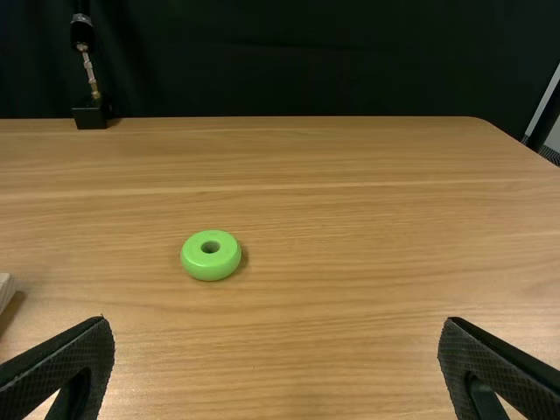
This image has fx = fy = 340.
Estimate the camera's range to the point at (134, 136). Answer in cm. Digits only.
Answer: 52.2
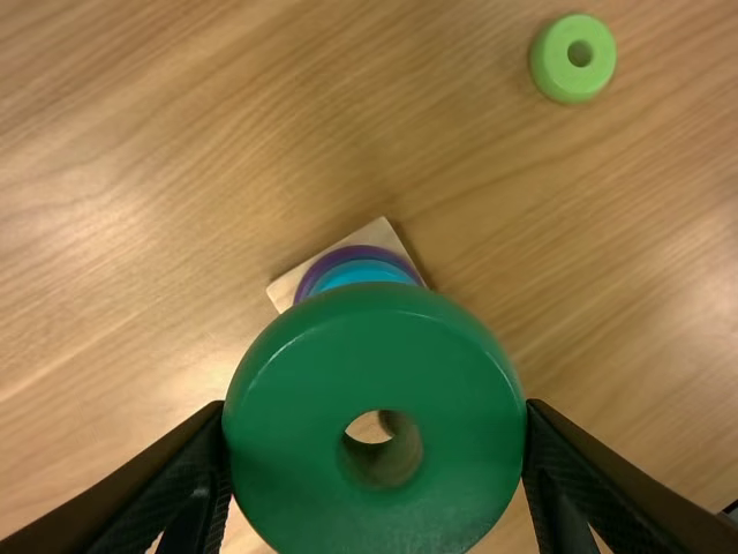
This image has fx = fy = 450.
Estimate the camera's range to the point at (442, 252). Answer in cm. Digits only.
Answer: 29.6
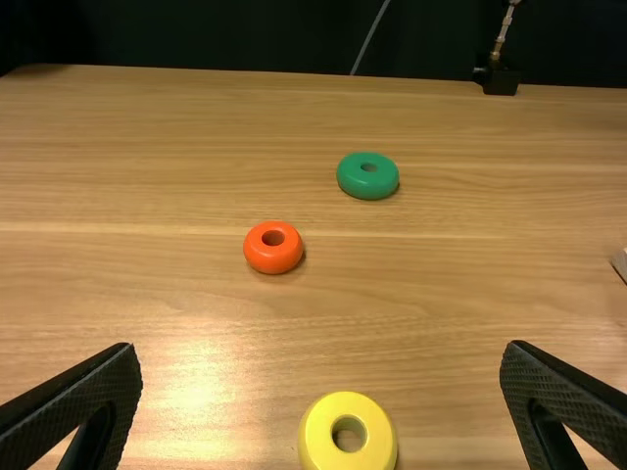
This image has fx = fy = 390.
Estimate the camera's range to the point at (235, 250). Answer in cm. Digits only.
Answer: 29.4
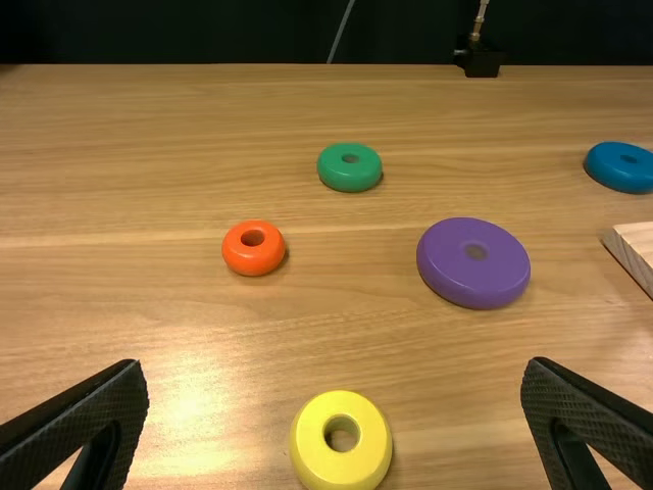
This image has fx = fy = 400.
Estimate the camera's range to the point at (127, 116). Answer in cm. Digits only.
Answer: 43.2
